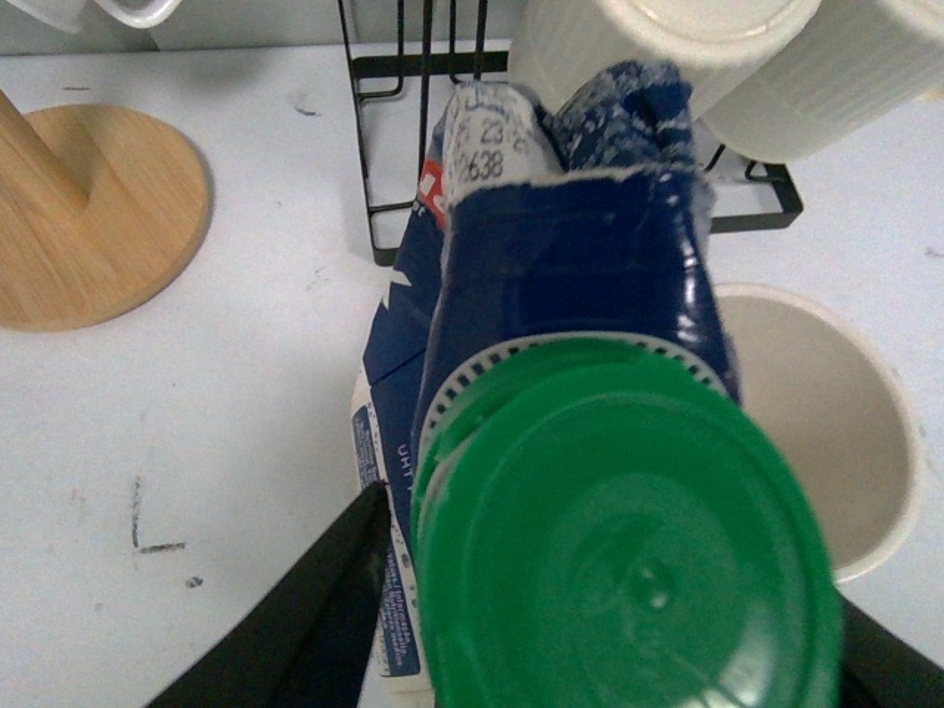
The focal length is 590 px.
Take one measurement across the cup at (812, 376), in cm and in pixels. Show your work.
Real size ≈ 8.5 cm
Opposite edges: (763, 285), (901, 541)
Size in pixels = √((901 - 763)² + (541 - 285)²) = 291 px
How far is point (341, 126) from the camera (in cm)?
32.1
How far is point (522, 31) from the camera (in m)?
0.202
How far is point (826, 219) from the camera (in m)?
0.324
